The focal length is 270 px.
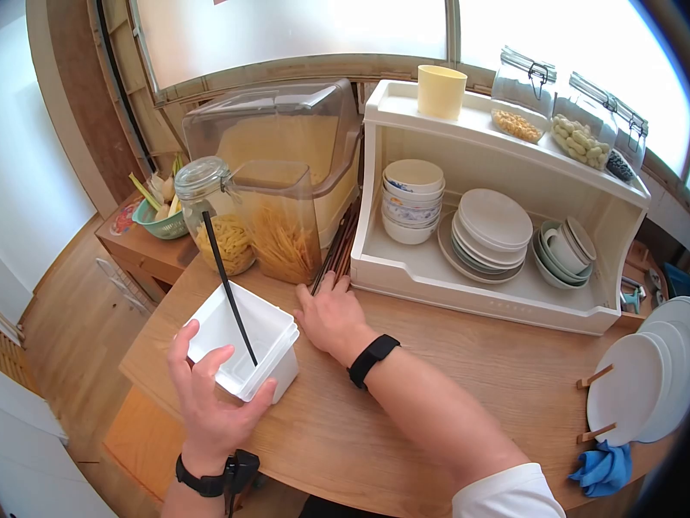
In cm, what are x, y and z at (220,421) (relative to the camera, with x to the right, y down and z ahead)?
(-11.1, 15.4, 19.5)

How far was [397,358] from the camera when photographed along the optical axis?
0.873 ft

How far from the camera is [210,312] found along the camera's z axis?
0.862ft

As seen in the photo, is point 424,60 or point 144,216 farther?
point 144,216

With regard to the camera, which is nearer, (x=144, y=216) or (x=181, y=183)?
(x=181, y=183)

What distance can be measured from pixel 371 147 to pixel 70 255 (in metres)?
2.520

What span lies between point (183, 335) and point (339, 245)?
348 millimetres

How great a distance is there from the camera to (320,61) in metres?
0.459

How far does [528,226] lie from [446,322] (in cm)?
22.9

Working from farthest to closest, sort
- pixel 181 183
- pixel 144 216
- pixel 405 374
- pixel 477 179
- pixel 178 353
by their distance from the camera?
pixel 144 216, pixel 477 179, pixel 181 183, pixel 405 374, pixel 178 353

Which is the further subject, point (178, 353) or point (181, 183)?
point (181, 183)

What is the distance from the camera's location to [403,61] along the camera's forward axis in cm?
41.7

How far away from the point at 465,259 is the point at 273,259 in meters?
0.332

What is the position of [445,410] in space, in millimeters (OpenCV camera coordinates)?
(95, 135, 201)

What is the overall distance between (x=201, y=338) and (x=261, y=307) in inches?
3.08

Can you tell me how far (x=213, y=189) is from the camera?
356mm

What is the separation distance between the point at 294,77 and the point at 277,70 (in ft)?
0.160

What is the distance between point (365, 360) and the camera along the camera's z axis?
0.908 ft

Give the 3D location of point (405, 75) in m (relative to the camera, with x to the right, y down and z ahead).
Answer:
(0.132, -0.364, 0.433)

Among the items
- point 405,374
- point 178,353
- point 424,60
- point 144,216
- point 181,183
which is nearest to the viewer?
point 178,353

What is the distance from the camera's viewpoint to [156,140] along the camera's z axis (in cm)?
96.5

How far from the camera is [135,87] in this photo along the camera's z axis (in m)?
0.744

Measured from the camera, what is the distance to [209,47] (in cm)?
77.5
